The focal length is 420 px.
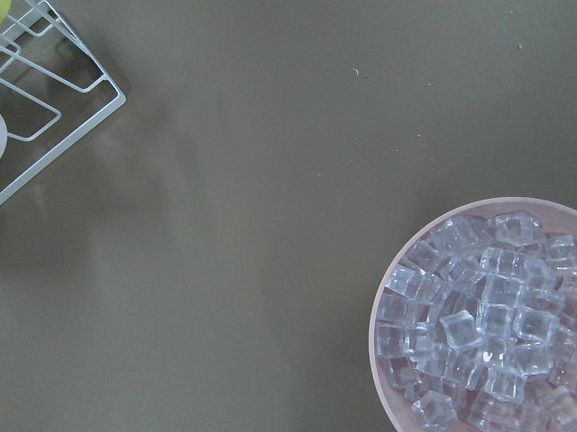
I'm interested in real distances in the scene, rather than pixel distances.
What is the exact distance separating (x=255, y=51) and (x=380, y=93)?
0.415 ft

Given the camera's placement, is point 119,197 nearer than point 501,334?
No

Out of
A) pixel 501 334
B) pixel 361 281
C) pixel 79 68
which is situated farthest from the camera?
pixel 79 68

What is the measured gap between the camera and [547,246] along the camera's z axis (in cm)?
31.2

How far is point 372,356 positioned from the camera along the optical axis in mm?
284

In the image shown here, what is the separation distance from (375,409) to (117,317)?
250 millimetres

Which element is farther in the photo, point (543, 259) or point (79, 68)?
point (79, 68)

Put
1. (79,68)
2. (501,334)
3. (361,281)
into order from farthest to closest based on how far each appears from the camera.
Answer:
(79,68) → (361,281) → (501,334)

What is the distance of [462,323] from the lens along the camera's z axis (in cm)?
31.7

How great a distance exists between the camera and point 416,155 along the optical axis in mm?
390

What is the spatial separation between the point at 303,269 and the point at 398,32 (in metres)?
0.24

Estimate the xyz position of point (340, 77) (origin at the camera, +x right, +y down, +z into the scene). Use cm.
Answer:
(4.9, -13.5, 40.0)

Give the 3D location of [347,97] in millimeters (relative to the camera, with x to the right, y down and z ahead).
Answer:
(56, -115, 398)

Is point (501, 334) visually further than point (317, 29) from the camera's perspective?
No

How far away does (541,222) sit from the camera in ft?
1.00

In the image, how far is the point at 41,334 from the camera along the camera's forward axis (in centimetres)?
39.5

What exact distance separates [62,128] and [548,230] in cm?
43.4

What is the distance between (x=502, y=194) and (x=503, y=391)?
170 millimetres

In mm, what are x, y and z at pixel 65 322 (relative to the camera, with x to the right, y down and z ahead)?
(-211, 98, 394)

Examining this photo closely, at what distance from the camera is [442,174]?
0.39m

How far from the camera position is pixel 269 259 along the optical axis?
15.33 inches

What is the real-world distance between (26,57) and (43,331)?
27.2 cm

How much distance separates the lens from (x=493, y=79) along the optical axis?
15.43 inches
